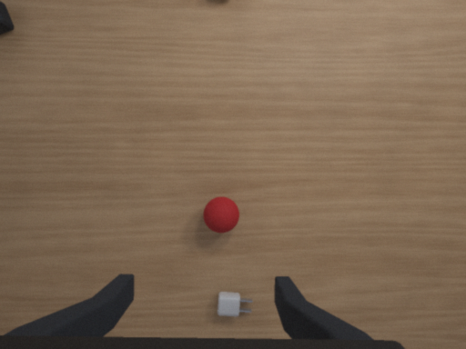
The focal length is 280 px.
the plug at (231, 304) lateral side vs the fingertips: Right.
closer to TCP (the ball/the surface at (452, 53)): The ball.
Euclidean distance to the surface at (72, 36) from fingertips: 36.2 cm.
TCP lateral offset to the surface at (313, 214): Right by 11.9 cm.
